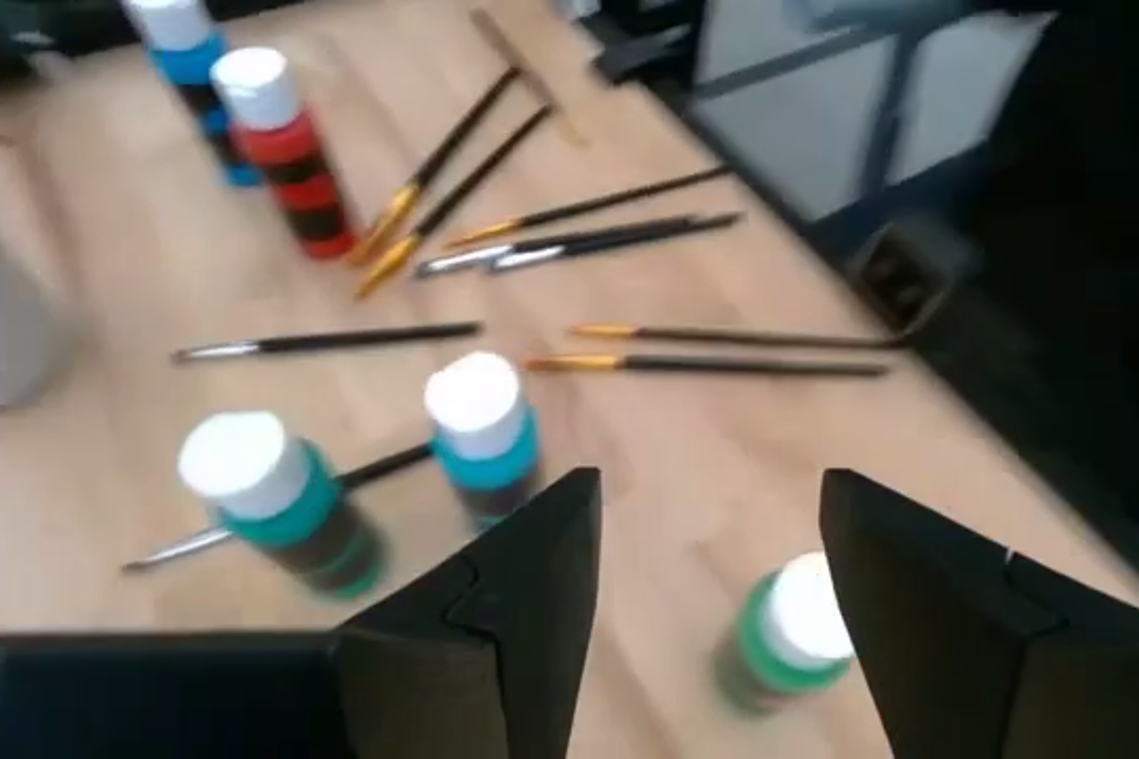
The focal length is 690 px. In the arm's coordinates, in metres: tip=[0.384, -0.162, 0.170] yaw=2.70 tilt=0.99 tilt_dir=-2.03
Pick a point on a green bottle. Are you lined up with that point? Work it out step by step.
Green bottle: pixel (785, 631)
Spot straight below the gripper: (670, 720)
Offset right in the picture ≈ 0.024 m
Offset up in the picture ≈ 0.003 m
Picture right, in the arm's axes = (cos(yaw), sin(yaw)) = (cos(2.70), sin(2.70)) = (-0.904, 0.427)
Picture up, in the arm's axes = (-sin(yaw), cos(yaw)) = (-0.427, -0.904)
Move = offset right × picture right + offset up × picture up = 0.024 × (-0.904, 0.427) + 0.003 × (-0.427, -0.904) = (-0.023, 0.008) m
Target = tip + move = (0.384, -0.162) + (-0.023, 0.008) = (0.361, -0.154) m
Length of the move = √((-0.023)² + 0.008²) = 0.024 m
Lined up (within 0.02 m)? 0.024 ≥ 0.02, so no
